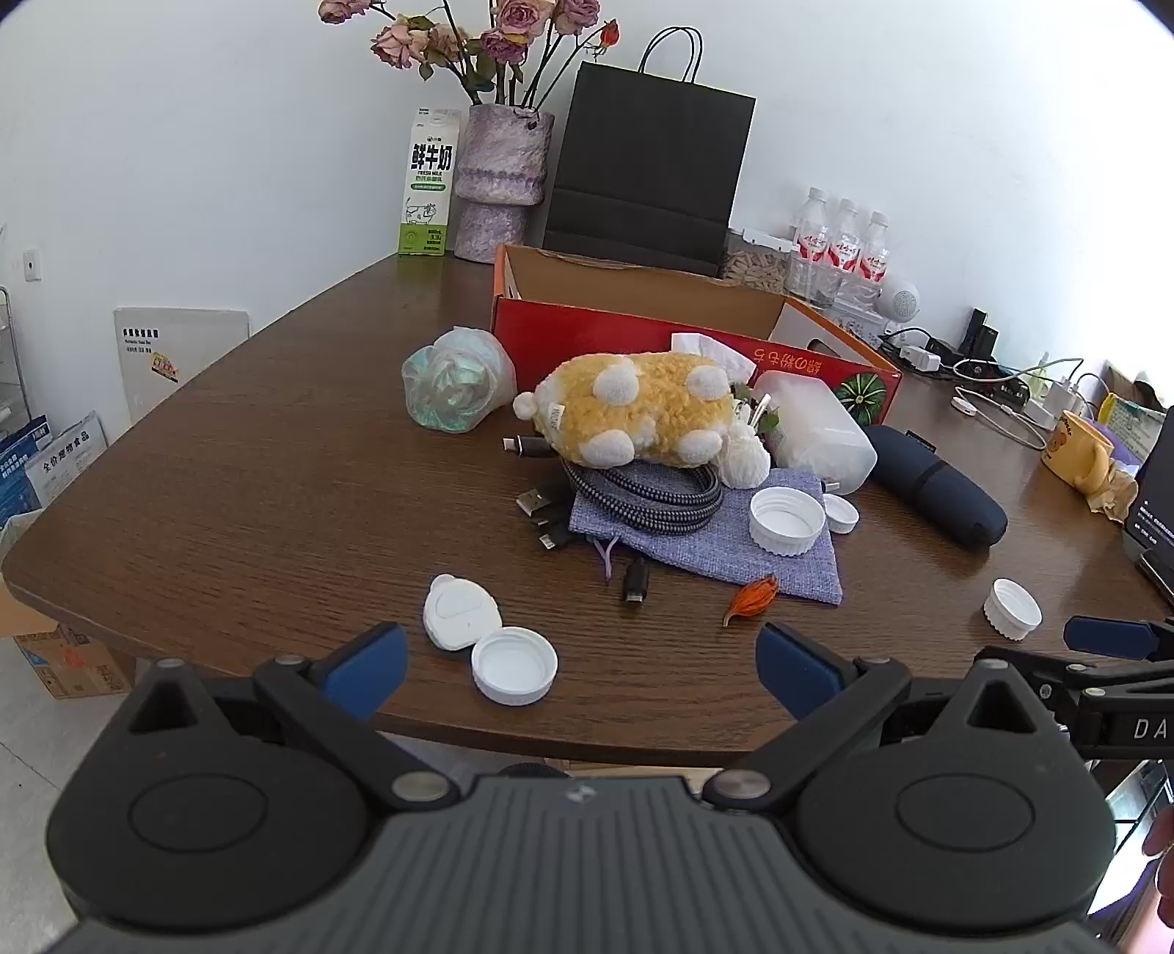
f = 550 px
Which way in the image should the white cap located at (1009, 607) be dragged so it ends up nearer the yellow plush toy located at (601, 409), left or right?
left
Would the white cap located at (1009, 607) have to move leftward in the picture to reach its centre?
yes
